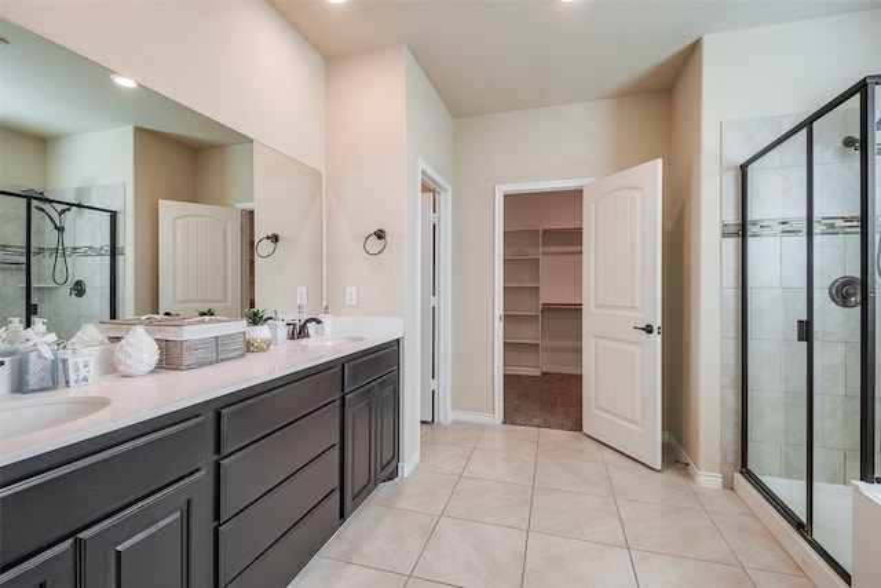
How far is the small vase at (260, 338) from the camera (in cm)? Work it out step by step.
Edge pixels: (258, 325), (258, 352)
Physical size ≈ 13.5 cm
Size in the image = 352 - 325 = 27 px
Focal length ≈ 390 px
Depth = focal length · physical size / size in the image = 390 · 13.5 / 27 = 195.0 cm
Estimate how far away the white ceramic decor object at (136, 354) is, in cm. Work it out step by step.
Edge pixels: (136, 325), (136, 377)
Physical size ≈ 17.6 cm
Size in the image = 377 - 325 = 52 px
Depth = focal length · physical size / size in the image = 390 · 17.6 / 52 = 132.0 cm
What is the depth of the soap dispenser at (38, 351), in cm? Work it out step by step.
Edge pixels: (38, 318), (38, 392)
Physical size ≈ 21.6 cm
Size in the image = 392 - 318 = 74 px
Depth = focal length · physical size / size in the image = 390 · 21.6 / 74 = 113.8 cm
